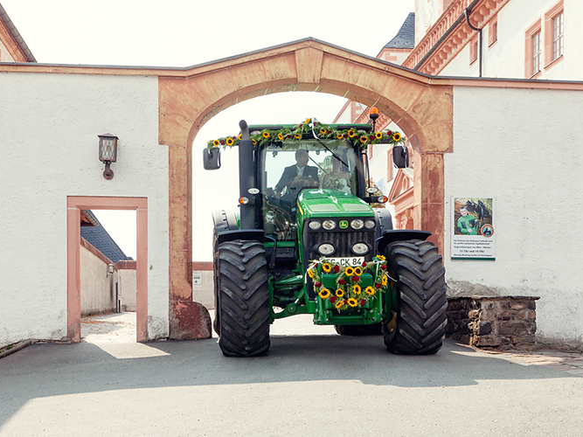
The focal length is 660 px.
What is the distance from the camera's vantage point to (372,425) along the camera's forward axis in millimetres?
4203

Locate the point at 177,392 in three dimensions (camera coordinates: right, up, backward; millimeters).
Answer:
(-926, -1421, -5395)

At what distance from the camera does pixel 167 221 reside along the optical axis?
9798mm

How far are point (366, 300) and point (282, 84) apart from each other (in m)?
5.17

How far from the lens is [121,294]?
26.5 m

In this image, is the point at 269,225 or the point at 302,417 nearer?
the point at 302,417

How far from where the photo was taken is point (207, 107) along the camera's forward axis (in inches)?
403

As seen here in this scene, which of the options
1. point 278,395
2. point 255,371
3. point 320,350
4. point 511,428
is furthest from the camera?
point 320,350

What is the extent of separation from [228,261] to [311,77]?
4.73m

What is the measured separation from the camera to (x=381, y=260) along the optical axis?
678 cm

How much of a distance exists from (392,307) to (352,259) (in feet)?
2.85

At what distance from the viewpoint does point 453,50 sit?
20.1m

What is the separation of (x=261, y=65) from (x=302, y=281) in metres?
4.57

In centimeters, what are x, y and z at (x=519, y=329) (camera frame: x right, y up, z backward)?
(284, -139, -826)

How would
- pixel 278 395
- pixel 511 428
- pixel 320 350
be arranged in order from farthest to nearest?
pixel 320 350 → pixel 278 395 → pixel 511 428

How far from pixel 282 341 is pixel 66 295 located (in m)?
3.17

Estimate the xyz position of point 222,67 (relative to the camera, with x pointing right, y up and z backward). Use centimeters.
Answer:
(-107, 234, -1028)

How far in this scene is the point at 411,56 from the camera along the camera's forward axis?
79.2ft

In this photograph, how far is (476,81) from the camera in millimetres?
10508

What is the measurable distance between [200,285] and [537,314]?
1762cm

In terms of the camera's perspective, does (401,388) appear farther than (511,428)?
Yes

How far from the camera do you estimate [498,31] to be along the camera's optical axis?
56.4 feet

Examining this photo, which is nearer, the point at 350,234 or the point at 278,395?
the point at 278,395
